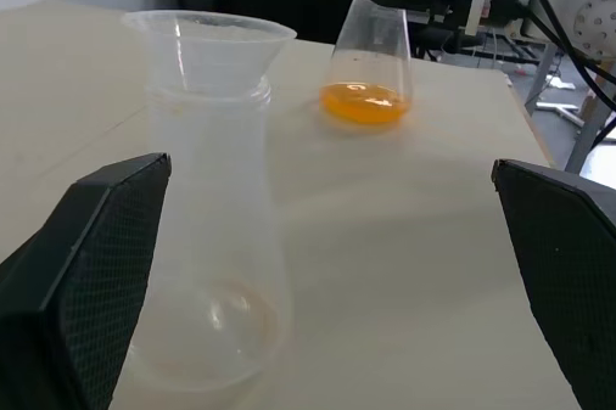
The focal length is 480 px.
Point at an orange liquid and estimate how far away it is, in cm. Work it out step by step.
Location: (363, 104)
Edges: (322, 103), (408, 103)
Size in the image = 408 - 322 = 86 px
Real size: about 7.9 cm
Depth = focal length * real size / size in the image = 480 * 7.9 / 86 = 44.1 cm
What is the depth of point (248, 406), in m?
0.191
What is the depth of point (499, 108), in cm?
55.6
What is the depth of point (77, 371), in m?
0.061
